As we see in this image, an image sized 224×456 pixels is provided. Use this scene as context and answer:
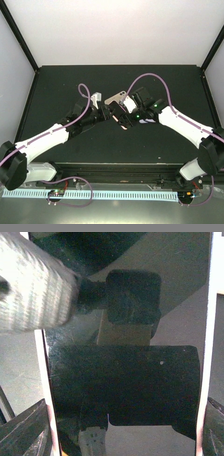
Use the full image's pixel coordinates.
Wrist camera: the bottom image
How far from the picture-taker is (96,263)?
0.250 ft

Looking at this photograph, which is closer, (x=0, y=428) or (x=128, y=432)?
(x=0, y=428)

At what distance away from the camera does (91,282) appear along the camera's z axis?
0.077 meters

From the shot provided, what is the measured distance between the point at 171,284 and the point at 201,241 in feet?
0.063

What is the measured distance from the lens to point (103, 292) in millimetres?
78

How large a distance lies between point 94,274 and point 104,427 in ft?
0.233

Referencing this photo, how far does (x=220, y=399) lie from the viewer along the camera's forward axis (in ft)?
0.686

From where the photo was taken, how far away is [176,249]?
2.85 inches

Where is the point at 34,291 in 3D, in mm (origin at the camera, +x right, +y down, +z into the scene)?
(-19, -13, 46)

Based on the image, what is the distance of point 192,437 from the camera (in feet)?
0.282

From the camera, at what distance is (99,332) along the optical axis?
0.081 m

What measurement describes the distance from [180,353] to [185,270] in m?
0.035

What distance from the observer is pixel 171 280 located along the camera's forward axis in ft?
0.247

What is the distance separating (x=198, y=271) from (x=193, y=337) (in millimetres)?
28

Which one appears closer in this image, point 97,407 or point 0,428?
point 0,428

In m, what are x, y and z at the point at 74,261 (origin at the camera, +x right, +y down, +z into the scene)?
(-0.016, -0.034, 0.076)
